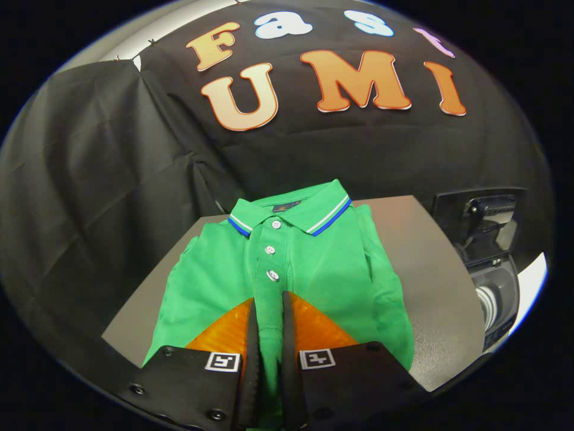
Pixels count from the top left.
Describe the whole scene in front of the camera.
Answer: A green polo shirt with white and blue trim on its collar lies on a grey-brown surface, with the gripper's black and orange fingers over its lower part. Behind it hangs a black cloth with colourful cut-out letters on it. A dark device with a round, pale opening is at the right.
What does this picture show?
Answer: It shows a wide-angle view of a gripper over a green collared shirt, with large letters on a black cloth behind it.
Is it more than 2 in from the camera to point (x=253, y=313)?
Answer: yes
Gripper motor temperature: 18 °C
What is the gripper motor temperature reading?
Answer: 18 °C
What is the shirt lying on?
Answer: The shirt is lying on a flat grey-brown surface.
